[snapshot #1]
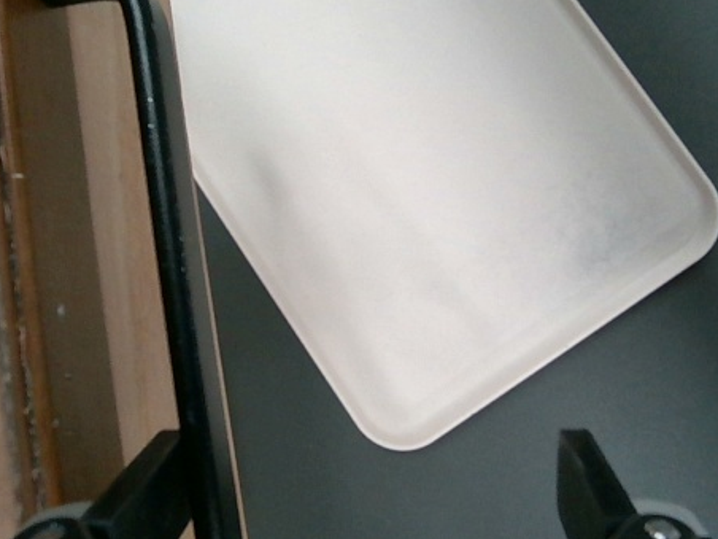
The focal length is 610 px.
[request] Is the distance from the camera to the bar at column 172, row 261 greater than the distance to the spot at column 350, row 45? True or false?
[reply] False
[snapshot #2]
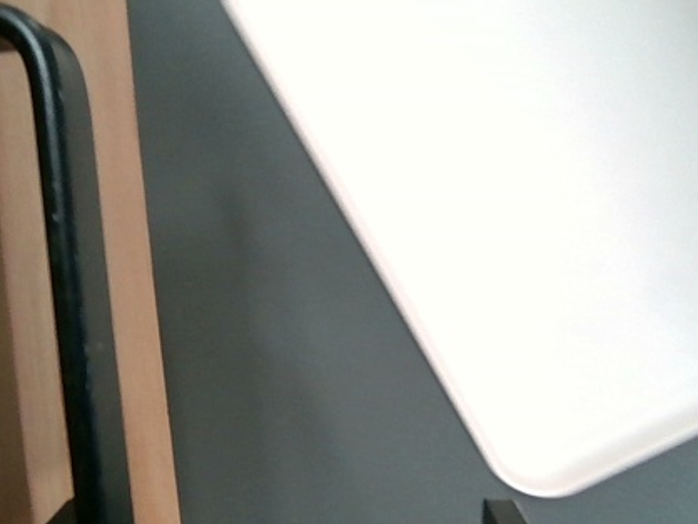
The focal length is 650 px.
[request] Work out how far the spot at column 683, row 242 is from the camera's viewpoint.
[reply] About 35.8 cm
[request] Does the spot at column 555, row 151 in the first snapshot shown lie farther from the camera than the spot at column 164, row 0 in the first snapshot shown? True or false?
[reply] True
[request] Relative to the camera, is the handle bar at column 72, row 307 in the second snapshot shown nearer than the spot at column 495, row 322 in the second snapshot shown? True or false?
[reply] True
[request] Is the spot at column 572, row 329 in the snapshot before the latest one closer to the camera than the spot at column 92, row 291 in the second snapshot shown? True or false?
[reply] False
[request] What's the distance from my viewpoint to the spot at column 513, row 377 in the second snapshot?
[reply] About 37.5 cm
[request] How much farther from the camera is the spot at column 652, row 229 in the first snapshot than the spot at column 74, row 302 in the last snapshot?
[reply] 24.1 cm
